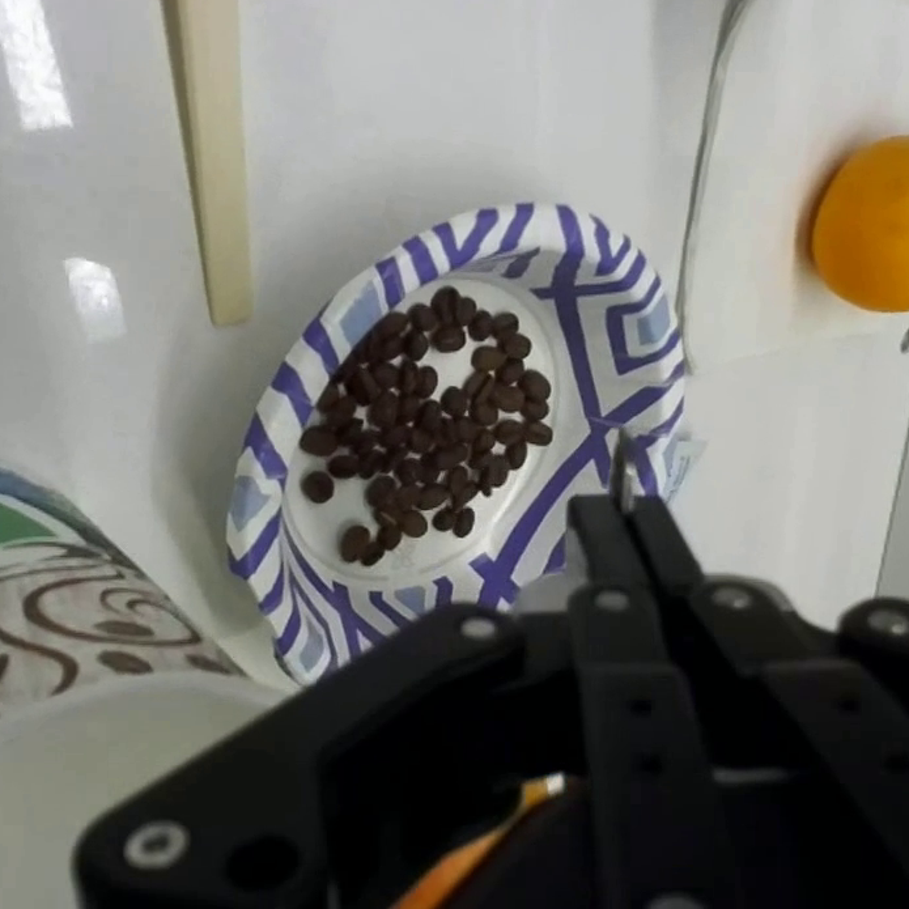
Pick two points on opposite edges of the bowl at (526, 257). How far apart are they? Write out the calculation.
Real size ≈ 13.8 cm
Edges: (244, 580), (658, 277)
Apparent size = √((658 − 244)² + (580 − 277)²) = 513 px
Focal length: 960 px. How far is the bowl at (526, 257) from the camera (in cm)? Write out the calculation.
Depth = focal length × real size / apparent size = 960 × 13.8 / 513 = 25.8 cm
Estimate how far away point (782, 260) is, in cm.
34.9
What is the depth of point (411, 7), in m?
0.24
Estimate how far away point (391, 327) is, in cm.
25.7
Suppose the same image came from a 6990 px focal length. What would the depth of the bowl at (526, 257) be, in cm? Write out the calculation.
Depth = focal length × real size / apparent size = 6990 × 13.8 / 513 = 188.0 cm
